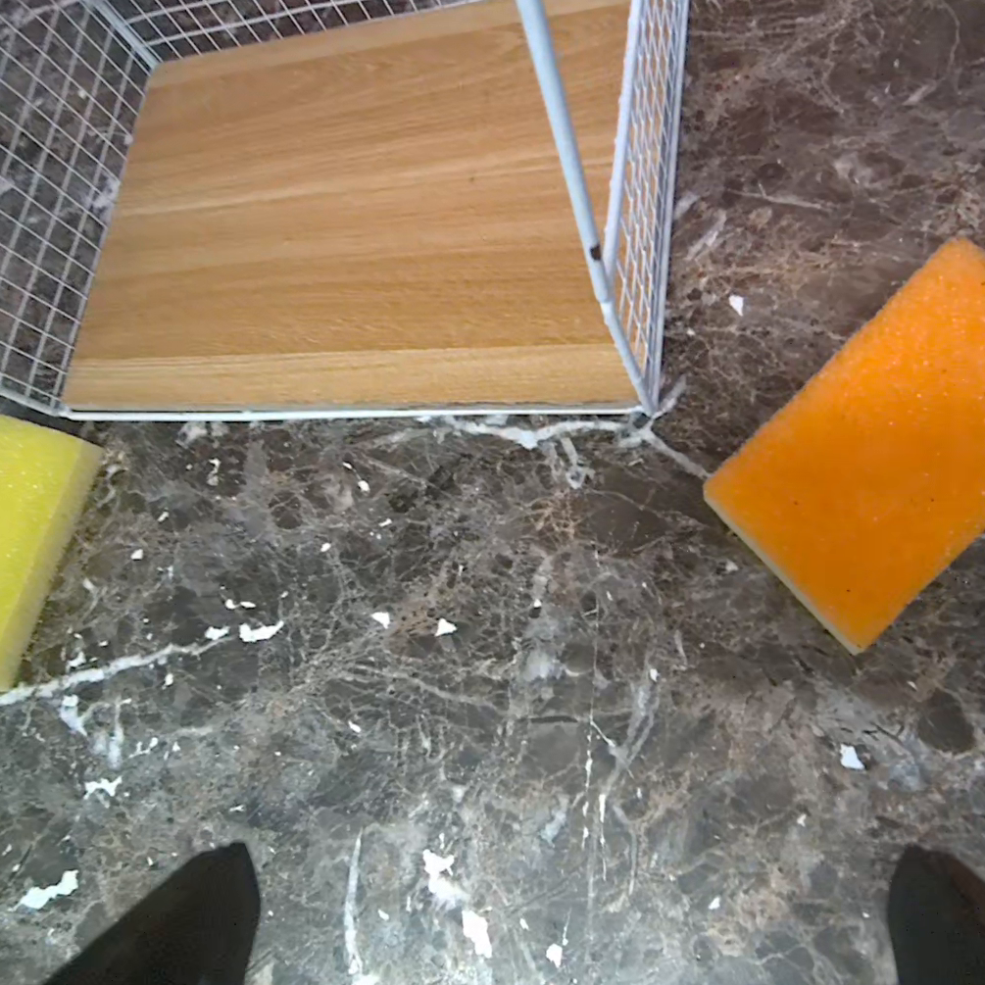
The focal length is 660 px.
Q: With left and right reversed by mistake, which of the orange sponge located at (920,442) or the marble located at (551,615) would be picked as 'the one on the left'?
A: The orange sponge.
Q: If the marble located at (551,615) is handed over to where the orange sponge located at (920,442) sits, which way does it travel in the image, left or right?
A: Right.
